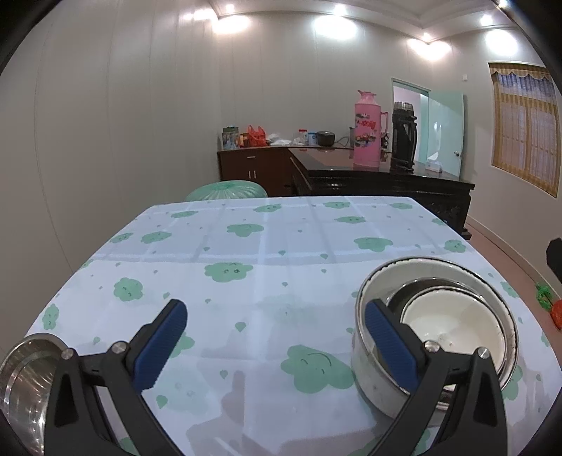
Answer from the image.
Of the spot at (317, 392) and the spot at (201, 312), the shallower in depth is the spot at (317, 392).
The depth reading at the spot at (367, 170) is 767 millimetres.
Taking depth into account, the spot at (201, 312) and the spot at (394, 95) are 3758 millimetres apart.
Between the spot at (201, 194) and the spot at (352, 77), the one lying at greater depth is the spot at (352, 77).
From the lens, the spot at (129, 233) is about 411 millimetres away.
